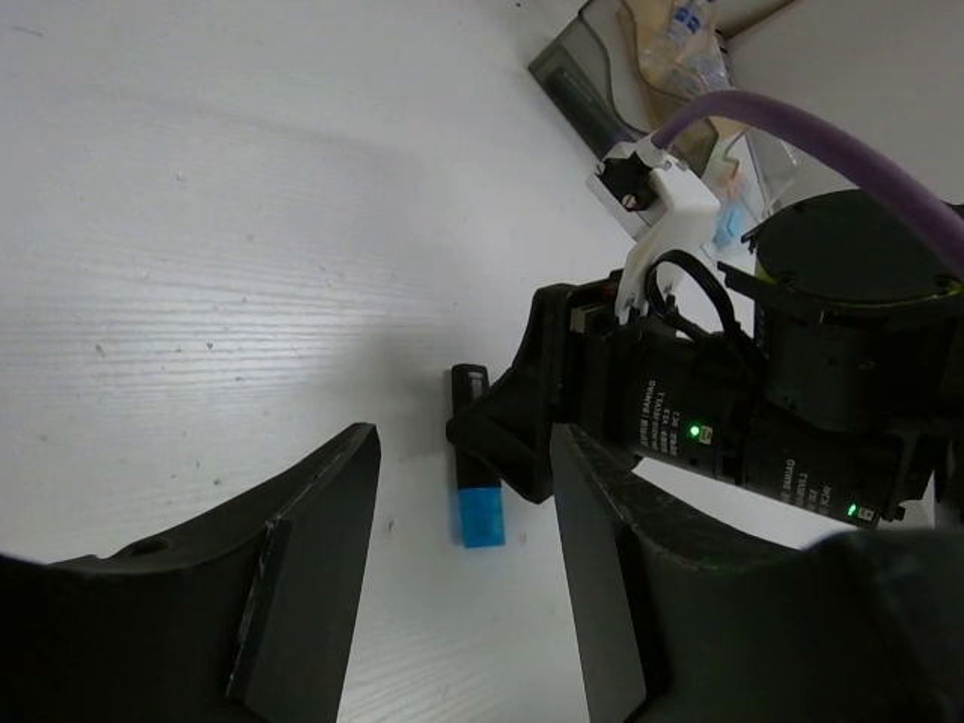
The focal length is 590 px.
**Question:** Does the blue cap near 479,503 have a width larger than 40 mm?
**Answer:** no

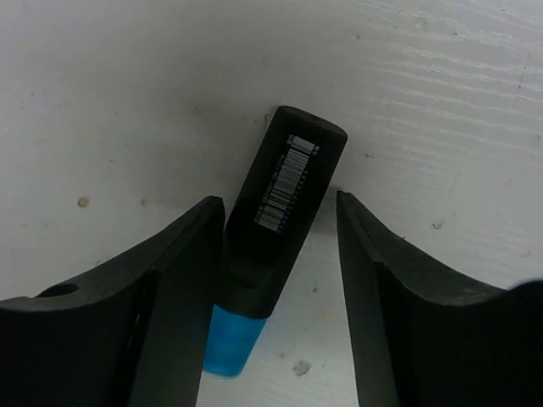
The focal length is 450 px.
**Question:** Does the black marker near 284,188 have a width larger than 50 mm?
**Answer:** no

